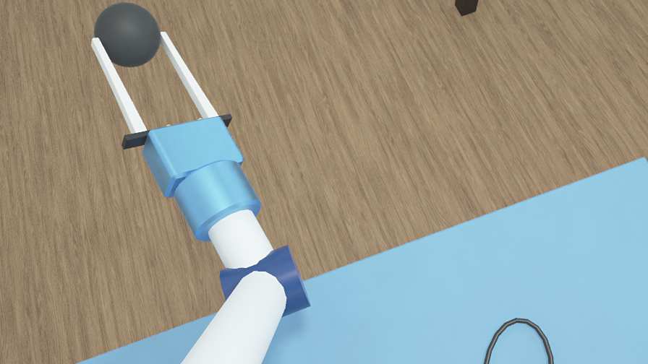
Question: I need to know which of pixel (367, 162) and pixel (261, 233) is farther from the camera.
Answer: Pixel (367, 162), by depth.

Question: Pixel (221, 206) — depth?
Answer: 49.1 cm from the camera.

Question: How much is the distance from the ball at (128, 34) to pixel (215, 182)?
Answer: It comes to 18.9 cm.

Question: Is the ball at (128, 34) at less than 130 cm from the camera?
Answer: yes

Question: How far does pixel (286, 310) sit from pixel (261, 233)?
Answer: Straight line: 7.3 cm.

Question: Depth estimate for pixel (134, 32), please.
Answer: Looks like 56.3 cm.

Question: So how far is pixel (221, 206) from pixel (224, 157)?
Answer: Around 6.3 cm.

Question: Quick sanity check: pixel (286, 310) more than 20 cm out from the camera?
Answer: yes

